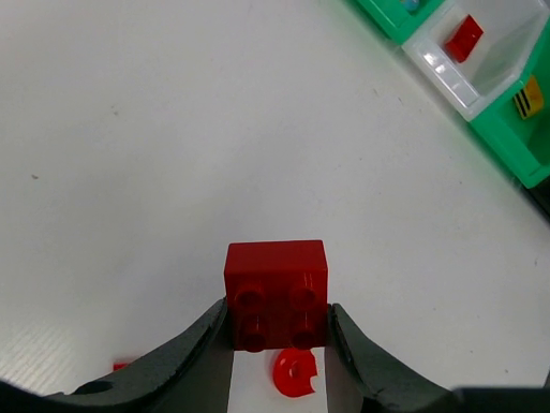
(1) Suppose both were swapped for identical balls at the same spots. Which ball would appear larger, the red two-by-two brick at column 275, row 279 or the small red block at column 463, row 40?
Solution: the red two-by-two brick
(2) If the rule is 'grab the red two-by-two brick at column 275, row 279 unless it is farther from the camera than the small red block at column 463, row 40', should the red two-by-two brick at column 275, row 279 be grabbed?
Solution: yes
(3) To find the red two-by-two brick at column 275, row 279 in the image after spotting the small red block at column 463, row 40, should I look left or right?
Solution: left
(4) Going to the red two-by-two brick at column 275, row 279 after the small red block at column 463, row 40, would the gripper head right or left?
Solution: left
(5) If the items were listed from top to bottom as they appear in the image, would the small red block at column 463, row 40 come after the red two-by-two brick at column 275, row 279?
Solution: no
